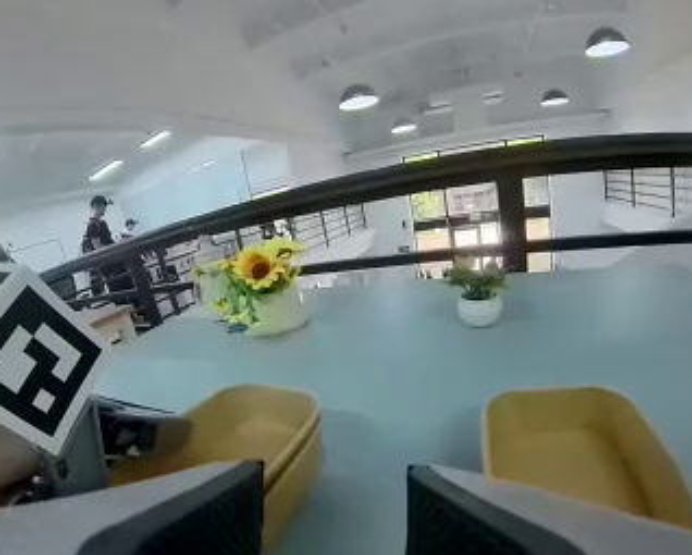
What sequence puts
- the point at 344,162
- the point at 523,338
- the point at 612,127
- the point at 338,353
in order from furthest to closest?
the point at 344,162
the point at 612,127
the point at 338,353
the point at 523,338

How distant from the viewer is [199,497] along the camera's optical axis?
72mm

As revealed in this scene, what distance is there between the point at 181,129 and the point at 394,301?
4.03 metres

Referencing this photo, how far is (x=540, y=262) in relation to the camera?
75.0 centimetres

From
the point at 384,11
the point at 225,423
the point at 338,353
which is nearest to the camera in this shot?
the point at 225,423

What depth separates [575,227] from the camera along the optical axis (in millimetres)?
5139

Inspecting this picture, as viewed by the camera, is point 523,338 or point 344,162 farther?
point 344,162

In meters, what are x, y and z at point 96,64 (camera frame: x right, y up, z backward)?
(-2.338, 2.100, -2.419)

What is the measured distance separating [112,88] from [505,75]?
5661mm

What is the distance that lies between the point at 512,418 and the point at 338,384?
0.20 metres

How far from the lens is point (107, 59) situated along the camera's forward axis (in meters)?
2.50

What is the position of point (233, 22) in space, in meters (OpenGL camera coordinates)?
(-1.364, 3.229, -3.513)

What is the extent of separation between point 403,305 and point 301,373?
9.92 inches

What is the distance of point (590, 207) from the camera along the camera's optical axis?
5065 millimetres

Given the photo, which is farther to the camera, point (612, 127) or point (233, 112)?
point (612, 127)

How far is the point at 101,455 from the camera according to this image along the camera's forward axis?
0.13 m

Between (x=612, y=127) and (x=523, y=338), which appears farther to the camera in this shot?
(x=612, y=127)

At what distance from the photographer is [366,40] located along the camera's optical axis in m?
4.26

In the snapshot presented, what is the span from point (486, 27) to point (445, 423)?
18.235ft

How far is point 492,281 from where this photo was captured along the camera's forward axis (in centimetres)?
42.1

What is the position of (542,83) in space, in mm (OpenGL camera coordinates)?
(3362, 3365, -4848)

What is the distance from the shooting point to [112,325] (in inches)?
43.66

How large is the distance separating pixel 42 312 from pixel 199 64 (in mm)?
4575
